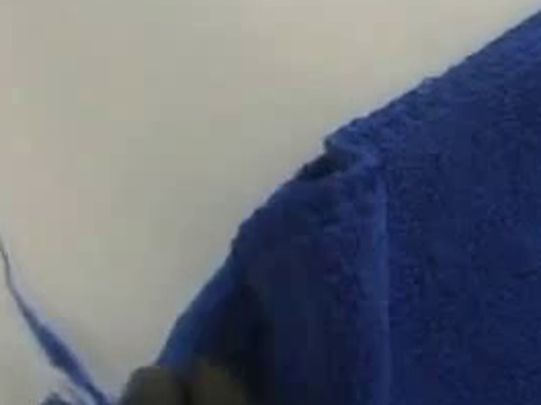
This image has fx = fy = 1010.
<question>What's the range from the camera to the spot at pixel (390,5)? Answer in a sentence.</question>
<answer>Relative to the camera, the spot at pixel (390,5) sits at a depth of 193 mm.</answer>
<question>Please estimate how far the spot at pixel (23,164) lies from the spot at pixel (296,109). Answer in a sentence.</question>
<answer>As the crow flies, the spot at pixel (23,164) to the spot at pixel (296,109) is 49 mm.</answer>
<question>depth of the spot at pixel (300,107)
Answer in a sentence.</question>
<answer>The z-distance from the camera to the spot at pixel (300,107) is 181 mm.</answer>
